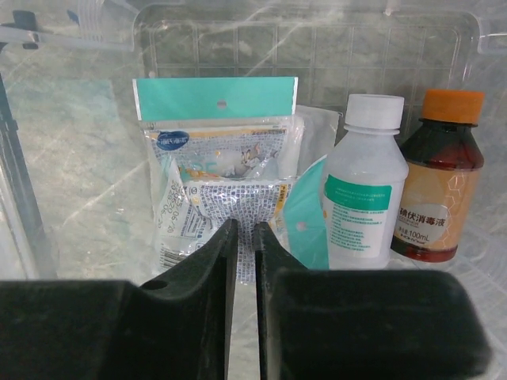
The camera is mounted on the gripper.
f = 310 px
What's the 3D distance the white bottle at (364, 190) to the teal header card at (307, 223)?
3.7 cm.
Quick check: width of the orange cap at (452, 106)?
1.6 cm.
